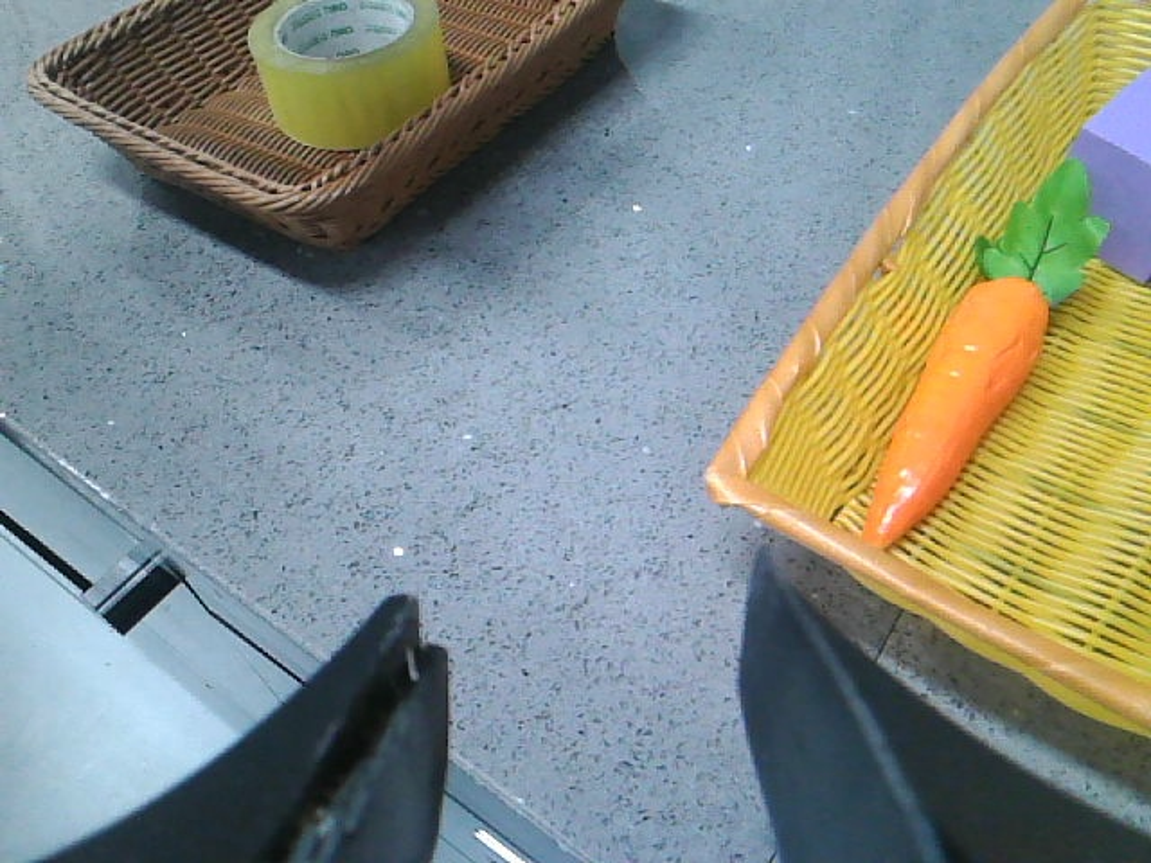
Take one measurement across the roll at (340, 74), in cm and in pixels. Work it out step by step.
True size ≈ 10.5 cm
Endpoints: (259, 74), (448, 74)
Size in pixels = 448 - 259 = 189 px
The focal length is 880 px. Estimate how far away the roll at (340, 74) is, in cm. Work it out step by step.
Depth = focal length · true size / size in pixels = 880 · 10.5 / 189 = 48.9 cm
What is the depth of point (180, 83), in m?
0.56
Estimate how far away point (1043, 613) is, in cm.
31.8
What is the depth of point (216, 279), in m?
0.48
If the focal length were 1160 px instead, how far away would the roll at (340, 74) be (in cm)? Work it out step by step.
Depth = focal length · true size / size in pixels = 1160 · 10.5 / 189 = 64.4 cm
